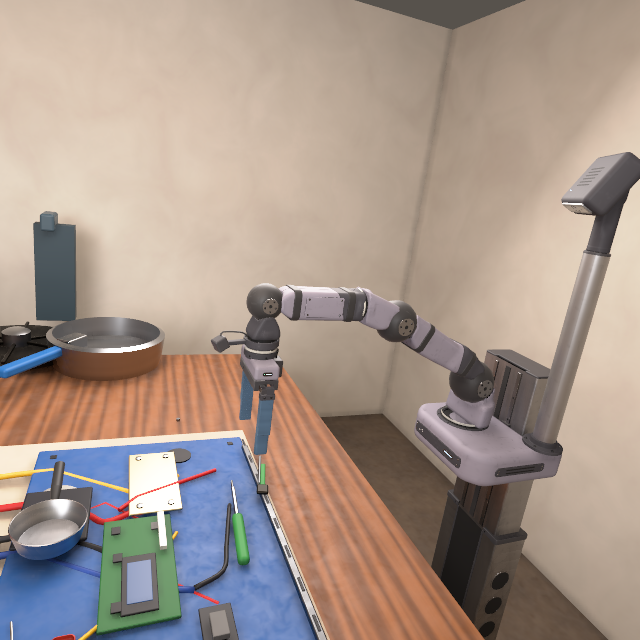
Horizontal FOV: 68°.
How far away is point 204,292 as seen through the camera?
2.86 m

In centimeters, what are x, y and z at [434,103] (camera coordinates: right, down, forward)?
(72.4, -136.9, 302.2)

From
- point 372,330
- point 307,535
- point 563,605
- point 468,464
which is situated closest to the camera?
point 468,464

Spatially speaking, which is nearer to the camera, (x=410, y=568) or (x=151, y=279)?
(x=410, y=568)

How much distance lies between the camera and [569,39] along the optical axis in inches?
84.18

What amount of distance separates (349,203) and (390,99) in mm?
664

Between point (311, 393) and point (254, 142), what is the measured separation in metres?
1.68

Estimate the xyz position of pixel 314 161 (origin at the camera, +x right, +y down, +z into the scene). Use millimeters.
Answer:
(-33, -949, 2861)

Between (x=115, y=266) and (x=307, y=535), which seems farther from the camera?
(x=115, y=266)

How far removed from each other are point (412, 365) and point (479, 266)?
892mm

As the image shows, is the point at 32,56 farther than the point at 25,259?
No

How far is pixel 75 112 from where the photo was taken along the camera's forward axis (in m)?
2.37

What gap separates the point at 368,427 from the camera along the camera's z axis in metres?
3.37

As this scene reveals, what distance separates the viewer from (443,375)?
293.6 centimetres

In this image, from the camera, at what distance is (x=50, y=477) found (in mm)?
1191

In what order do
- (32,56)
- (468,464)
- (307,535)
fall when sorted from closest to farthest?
(468,464) < (307,535) < (32,56)

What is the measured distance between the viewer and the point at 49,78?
228.8 centimetres

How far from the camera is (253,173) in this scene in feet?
9.04

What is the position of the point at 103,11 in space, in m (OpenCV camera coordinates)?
(-1.036, -1.476, 2.285)

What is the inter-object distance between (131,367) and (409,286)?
6.699 ft

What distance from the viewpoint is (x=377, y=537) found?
1173mm

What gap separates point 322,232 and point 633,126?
5.514ft

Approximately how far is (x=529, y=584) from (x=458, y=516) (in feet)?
3.63
